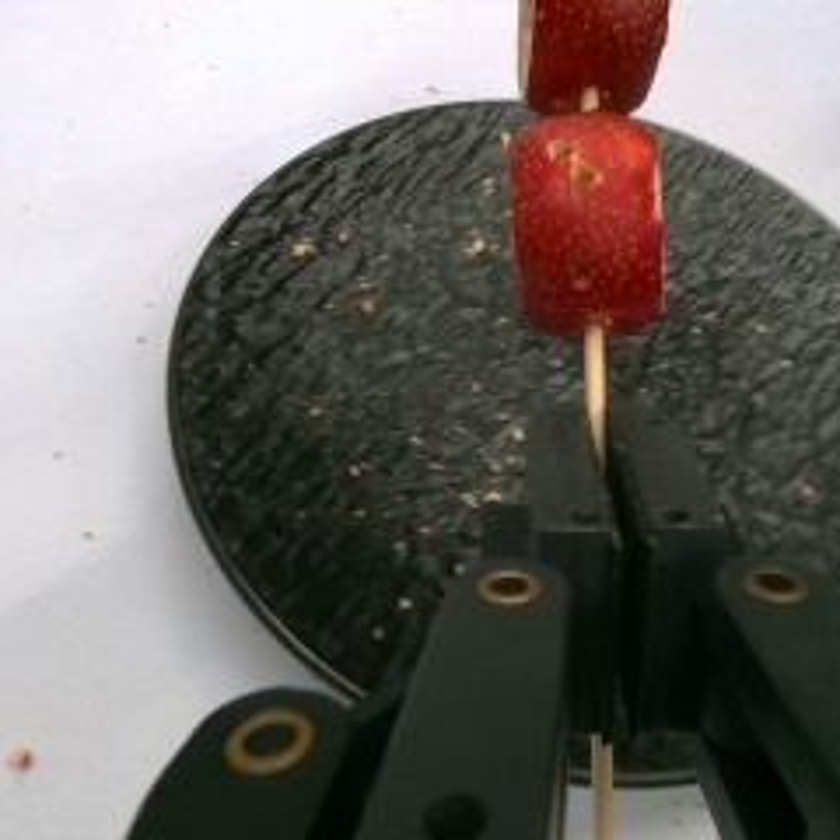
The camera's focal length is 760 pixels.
1. the red fruit located at [582, 155], width
A rough figure will do. Tell me briefly.
The red fruit located at [582, 155]: about 2 cm.
2. How long does the red fruit located at [582, 155] measure from end to end? A rough figure will do. Tell me briefly.
around 3 cm
3. Of the two, the round black plate located at [362, 372] and the red fruit located at [582, 155], which is closest to the camera? Tell me briefly.
The red fruit is closer to the camera.
